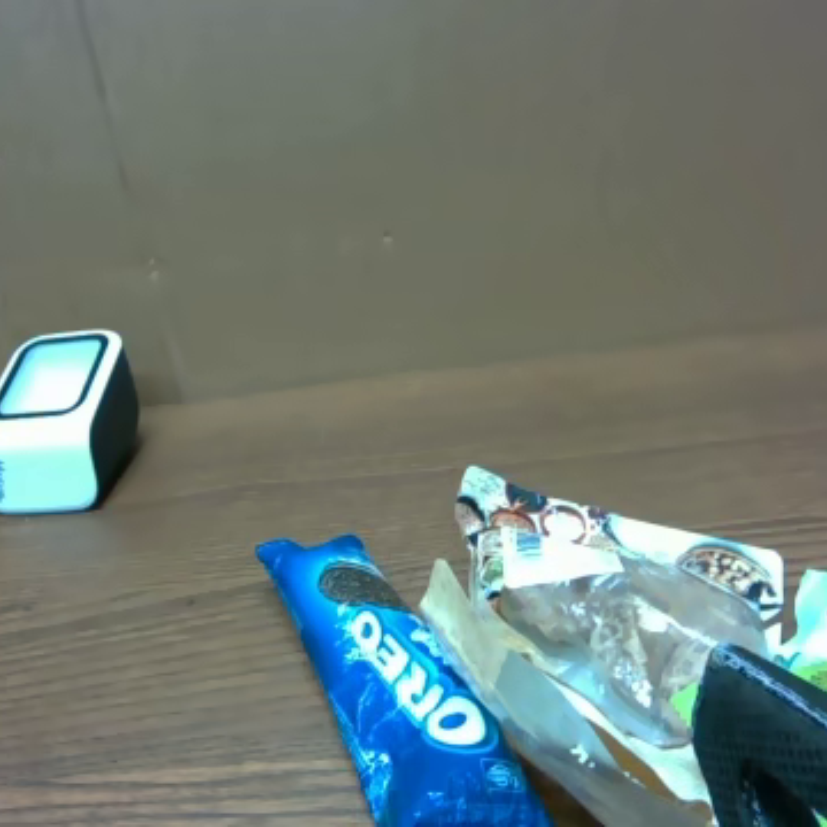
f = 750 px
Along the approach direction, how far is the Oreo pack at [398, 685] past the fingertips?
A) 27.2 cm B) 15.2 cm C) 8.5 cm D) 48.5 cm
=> B
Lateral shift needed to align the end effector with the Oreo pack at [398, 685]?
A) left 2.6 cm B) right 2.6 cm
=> B
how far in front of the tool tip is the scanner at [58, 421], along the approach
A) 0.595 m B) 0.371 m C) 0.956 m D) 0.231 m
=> B
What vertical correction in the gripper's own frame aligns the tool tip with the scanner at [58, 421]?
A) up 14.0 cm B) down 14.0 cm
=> B
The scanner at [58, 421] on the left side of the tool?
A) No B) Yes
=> B
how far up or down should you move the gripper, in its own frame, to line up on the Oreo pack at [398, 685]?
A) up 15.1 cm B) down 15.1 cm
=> B
